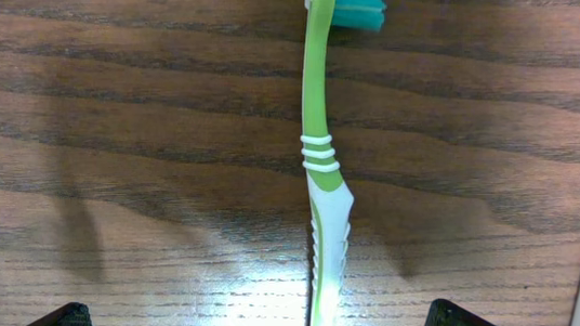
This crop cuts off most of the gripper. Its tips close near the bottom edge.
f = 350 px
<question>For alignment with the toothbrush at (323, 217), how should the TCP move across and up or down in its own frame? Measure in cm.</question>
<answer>2.1 centimeters right / 2.4 centimeters up</answer>
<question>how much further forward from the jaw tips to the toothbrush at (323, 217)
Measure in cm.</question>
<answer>~1.4 centimeters</answer>
